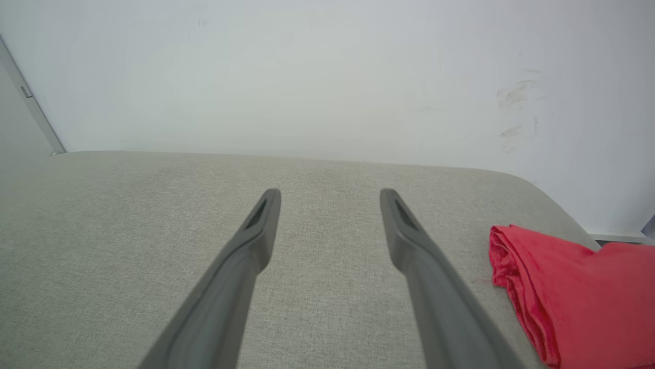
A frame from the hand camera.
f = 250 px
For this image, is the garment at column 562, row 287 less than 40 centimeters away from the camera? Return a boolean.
true
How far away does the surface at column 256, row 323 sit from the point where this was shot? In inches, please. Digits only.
9.1
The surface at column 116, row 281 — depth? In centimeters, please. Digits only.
26.3
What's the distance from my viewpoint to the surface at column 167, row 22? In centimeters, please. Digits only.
59.2
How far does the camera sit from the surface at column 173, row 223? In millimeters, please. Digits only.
338
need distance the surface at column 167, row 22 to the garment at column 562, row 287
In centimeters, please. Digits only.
86.3
